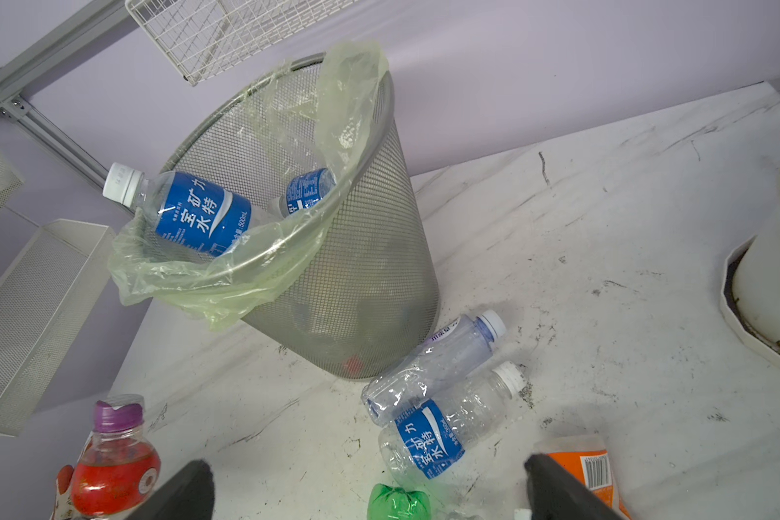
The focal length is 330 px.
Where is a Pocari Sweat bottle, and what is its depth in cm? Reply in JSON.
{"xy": [196, 213], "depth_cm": 29.5}
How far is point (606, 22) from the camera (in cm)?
42.7
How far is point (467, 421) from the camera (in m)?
0.323
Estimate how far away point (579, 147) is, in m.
0.505
